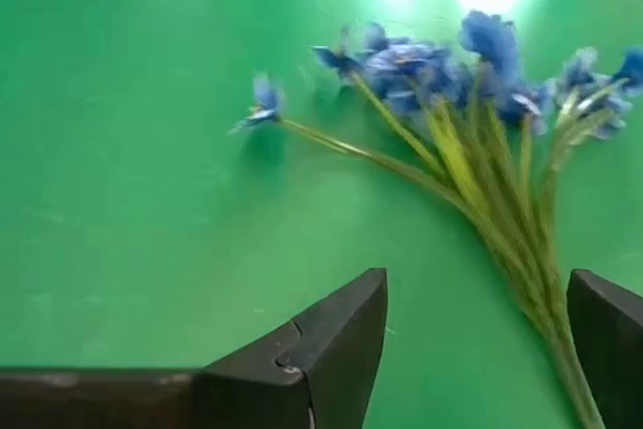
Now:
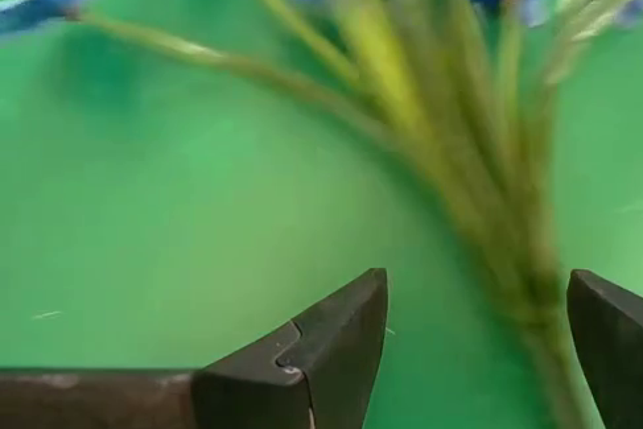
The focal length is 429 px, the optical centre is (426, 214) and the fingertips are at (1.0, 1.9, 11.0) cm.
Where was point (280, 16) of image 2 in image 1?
[386, 126]
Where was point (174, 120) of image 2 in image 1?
[319, 188]
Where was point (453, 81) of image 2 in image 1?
[493, 167]
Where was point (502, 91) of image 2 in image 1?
[522, 174]
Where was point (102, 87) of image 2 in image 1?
[275, 165]
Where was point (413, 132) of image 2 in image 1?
[470, 195]
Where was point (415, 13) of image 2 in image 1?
[470, 125]
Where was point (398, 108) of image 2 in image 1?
[460, 182]
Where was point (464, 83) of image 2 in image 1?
[499, 168]
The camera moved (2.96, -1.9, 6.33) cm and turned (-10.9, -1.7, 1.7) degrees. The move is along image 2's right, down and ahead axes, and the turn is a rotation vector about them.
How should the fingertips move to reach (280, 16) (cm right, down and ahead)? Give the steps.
In image 1: (386, 126)
Lens distortion: small
Without the rotation = (386, 126) rotated by (10.9, 1.7, -1.7) degrees = (393, 38)
Shift in x = 393 - 280 = 113 px
Pixels from centre = 393 - 426 = -33 px
Depth = (focal length * move right - pixels from centre * move ahead) / shift = (429 * 2.96 - (-33) * 6.33) / 113 = (1269.84 - (-208.89)) / 113 = 1478.73 / 113 = 13.1 cm
Right of the camera = (x - centre x) * depth / focal length = (280 - 426) * 13.1 / 429 = -4.5 cm
Down from the camera = (y - centre y) * depth / focal length = (16 - 214) * 13.1 / 429 = -6.0 cm
Offset = (right, down, depth) - fingertips = (-4.5, -6.0, 13.1) - (1.0, 1.9, 11.0) = (-5.5, -7.9, 2.1) cm
Between the fingers? no
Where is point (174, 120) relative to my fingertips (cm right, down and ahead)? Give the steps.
In image 1: (319, 188)
Lens distortion: small
Without the rotation = (319, 188) rotated by (10.9, 1.7, -1.7) degrees = (328, 108)
Shift in x = 328 - 174 = 154 px
Pixels from centre = 328 - 426 = -98 px
Depth = (focal length * move right - pixels from centre * move ahead) / shift = (429 * 2.96 - (-98) * 6.33) / 154 = (1269.84 - (-620.34)) / 154 = 1890.18 / 154 = 12.3 cm
Right of the camera = (x - centre x) * depth / focal length = (174 - 426) * 12.3 / 429 = -7.2 cm
Down from the camera = (y - centre y) * depth / focal length = (120 - 214) * 12.3 / 429 = -2.7 cm
Offset = (right, down, depth) - fingertips = (-7.2, -2.7, 12.3) - (1.0, 1.9, 11.0) = (-8.2, -4.6, 1.3) cm
Between the fingers? no
